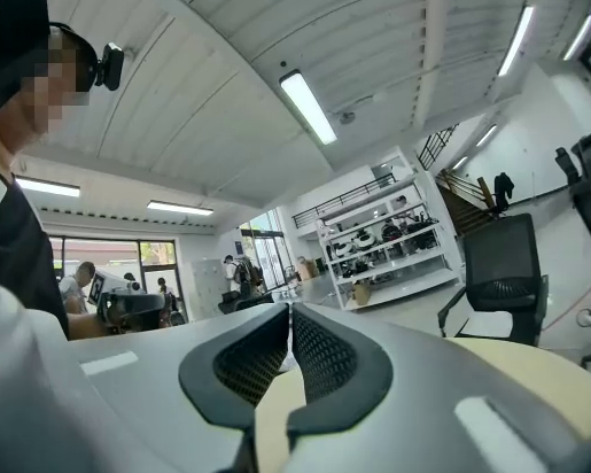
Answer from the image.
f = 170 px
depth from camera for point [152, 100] about 1002 millimeters
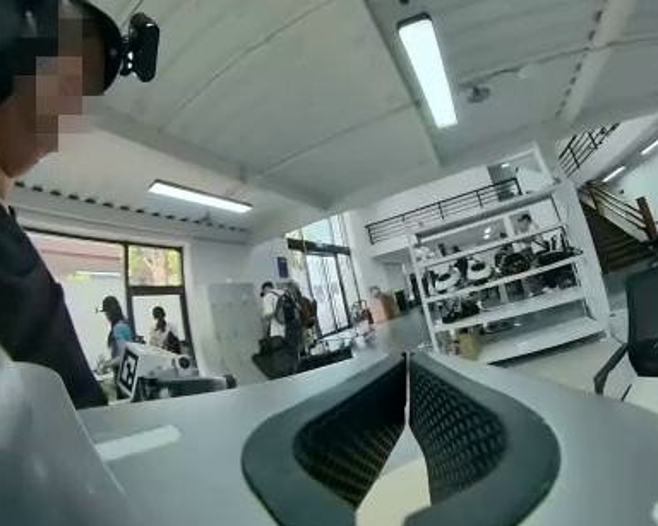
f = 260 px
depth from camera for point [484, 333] about 3105 millimeters
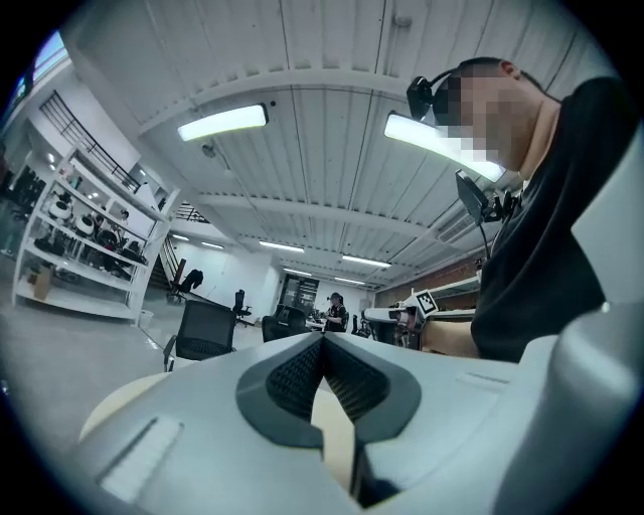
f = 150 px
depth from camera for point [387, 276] about 4859 millimeters
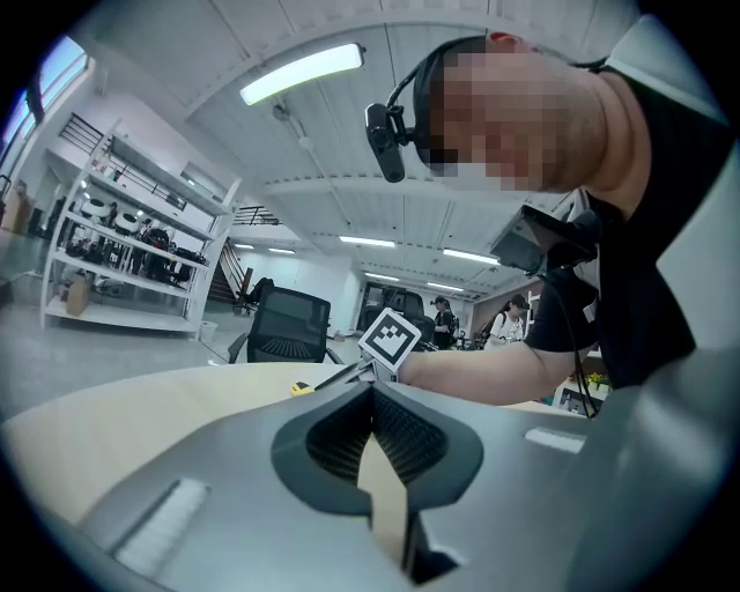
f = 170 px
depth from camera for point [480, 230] about 2931 millimeters
